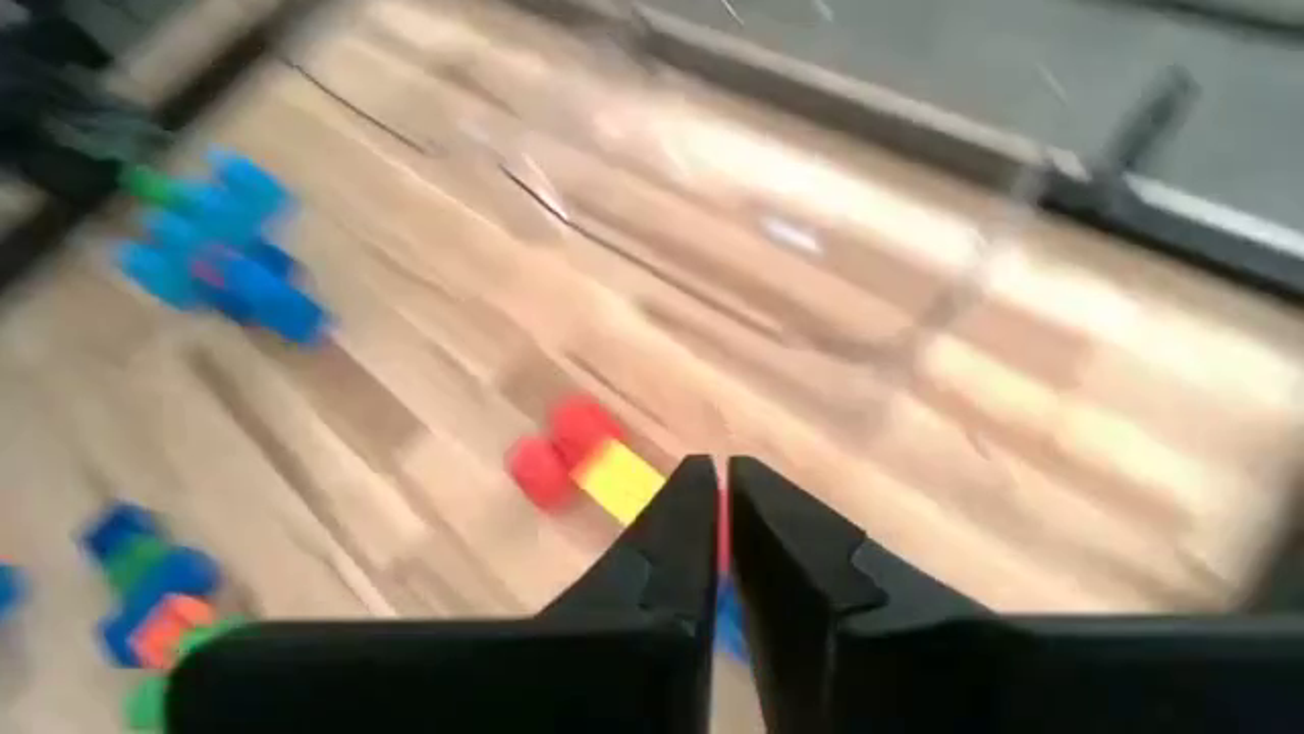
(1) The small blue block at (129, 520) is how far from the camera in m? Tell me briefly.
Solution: The estimated depth of the small blue block at (129, 520) from the camera is 0.421 meters.
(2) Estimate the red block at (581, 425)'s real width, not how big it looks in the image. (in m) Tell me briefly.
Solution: The span of the red block at (581, 425) from edge to edge is 0.034 meters.
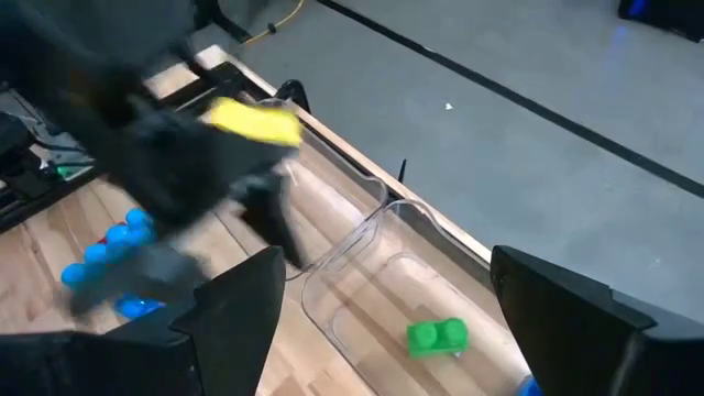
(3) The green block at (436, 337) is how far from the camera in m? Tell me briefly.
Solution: The estimated depth of the green block at (436, 337) from the camera is 0.381 meters.
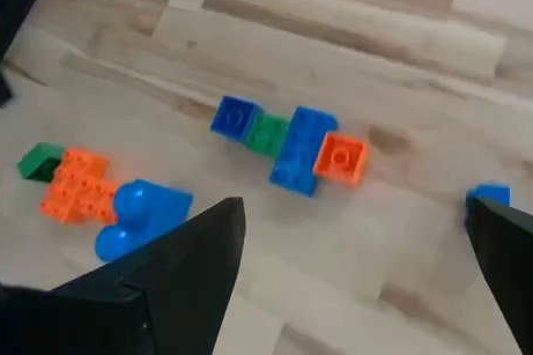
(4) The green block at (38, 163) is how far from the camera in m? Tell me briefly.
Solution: The estimated depth of the green block at (38, 163) from the camera is 0.337 meters.
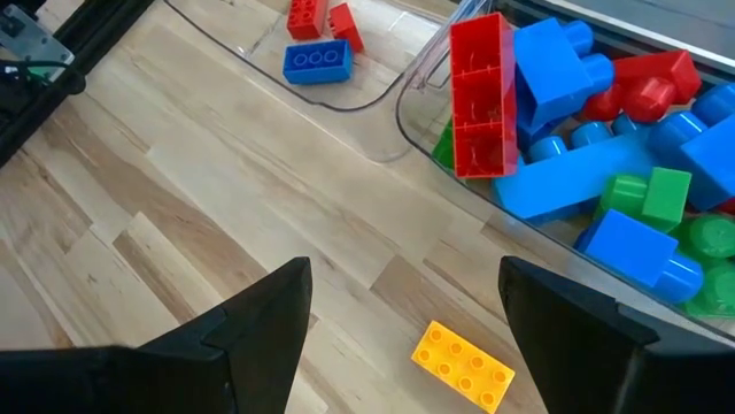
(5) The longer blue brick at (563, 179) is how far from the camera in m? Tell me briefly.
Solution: The estimated depth of the longer blue brick at (563, 179) from the camera is 0.261 meters.
